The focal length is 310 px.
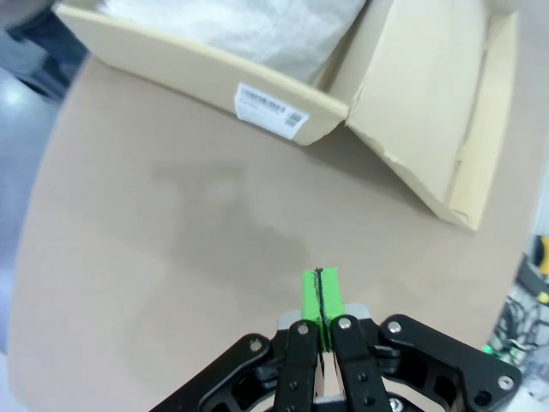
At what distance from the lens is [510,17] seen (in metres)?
0.284

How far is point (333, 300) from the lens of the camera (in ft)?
0.424

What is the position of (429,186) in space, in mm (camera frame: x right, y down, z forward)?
(164, -27, 306)

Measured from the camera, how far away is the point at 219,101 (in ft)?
0.809

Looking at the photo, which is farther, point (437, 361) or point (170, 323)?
point (170, 323)

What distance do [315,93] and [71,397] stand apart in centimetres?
40.7

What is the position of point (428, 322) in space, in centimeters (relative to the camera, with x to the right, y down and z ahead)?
(18.3, 13.4, 32.9)

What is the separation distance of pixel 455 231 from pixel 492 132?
126 mm

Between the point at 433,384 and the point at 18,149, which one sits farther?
the point at 18,149

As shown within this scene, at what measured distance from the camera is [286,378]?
0.084 metres

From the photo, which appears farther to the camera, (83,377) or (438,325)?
(438,325)

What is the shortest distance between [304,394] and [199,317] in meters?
0.230

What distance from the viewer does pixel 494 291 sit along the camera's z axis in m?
0.346

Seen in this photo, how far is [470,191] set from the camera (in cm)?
30.0

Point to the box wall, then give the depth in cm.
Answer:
(196, 73), 19.3 cm

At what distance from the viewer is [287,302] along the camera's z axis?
0.298 metres

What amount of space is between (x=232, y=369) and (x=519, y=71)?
20.59 inches

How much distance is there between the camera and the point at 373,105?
18.1 cm
